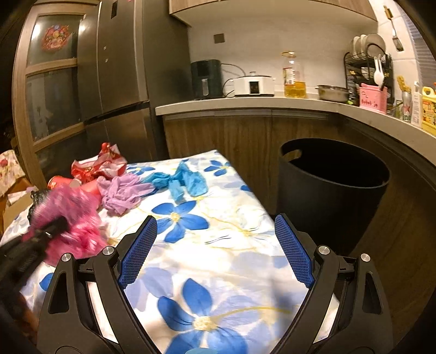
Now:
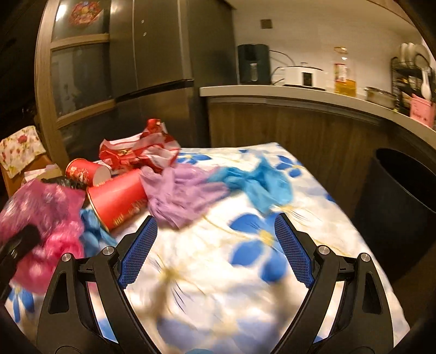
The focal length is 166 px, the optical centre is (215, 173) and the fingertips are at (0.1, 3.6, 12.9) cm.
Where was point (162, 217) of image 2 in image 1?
[110, 207]
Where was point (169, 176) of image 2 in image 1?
[115, 181]
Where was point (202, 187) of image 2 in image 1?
[135, 187]
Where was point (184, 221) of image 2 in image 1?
[124, 209]
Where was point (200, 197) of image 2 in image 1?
[134, 193]
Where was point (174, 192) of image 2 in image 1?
[117, 191]
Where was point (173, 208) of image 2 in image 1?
[116, 201]
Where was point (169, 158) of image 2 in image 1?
[116, 169]
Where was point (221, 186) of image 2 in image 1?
[148, 185]
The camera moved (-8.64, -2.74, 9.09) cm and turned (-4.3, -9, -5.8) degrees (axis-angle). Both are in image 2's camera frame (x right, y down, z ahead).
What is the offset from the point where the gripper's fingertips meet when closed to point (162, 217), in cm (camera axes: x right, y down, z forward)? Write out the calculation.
In image 1: (110, 207)
Lens distortion: too large to triangulate
Estimated depth ≈ 18.0 cm
Right of the camera ≈ -6.1 cm
Down from the camera ≈ 5.1 cm
Offset = (right, down, depth) - fingertips = (-6.1, 5.1, 18.0) - (0.1, 3.6, 12.9) = (-6.2, 1.5, 5.1) cm
Between the fingers? no
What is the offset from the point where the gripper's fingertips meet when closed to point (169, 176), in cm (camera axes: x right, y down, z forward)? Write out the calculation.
In image 1: (115, 181)
Lens distortion: too large to triangulate
Estimated depth ≈ 21.5 cm
Right of the camera = (x - centre x) * depth / focal length = (169 - 215) * 21.5 / 166 = -6.0 cm
Down from the camera = (y - centre y) * depth / focal length = (176 - 173) * 21.5 / 166 = 0.4 cm
Offset = (right, down, depth) - fingertips = (-6.0, 0.4, 21.5) - (0.1, 3.6, 12.9) = (-6.1, -3.2, 8.6) cm
Between the fingers? no
